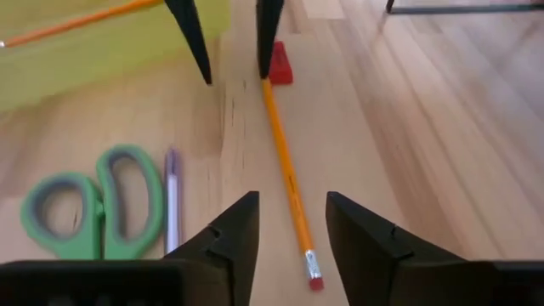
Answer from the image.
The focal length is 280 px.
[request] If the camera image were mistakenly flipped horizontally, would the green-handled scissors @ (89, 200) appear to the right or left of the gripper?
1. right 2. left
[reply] 1
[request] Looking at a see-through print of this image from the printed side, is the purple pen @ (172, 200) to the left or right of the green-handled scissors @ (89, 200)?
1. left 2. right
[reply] 2
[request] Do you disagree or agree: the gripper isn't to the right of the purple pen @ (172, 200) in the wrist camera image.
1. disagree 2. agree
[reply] 1
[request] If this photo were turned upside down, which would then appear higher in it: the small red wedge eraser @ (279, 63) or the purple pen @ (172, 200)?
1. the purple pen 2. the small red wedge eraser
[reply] 1
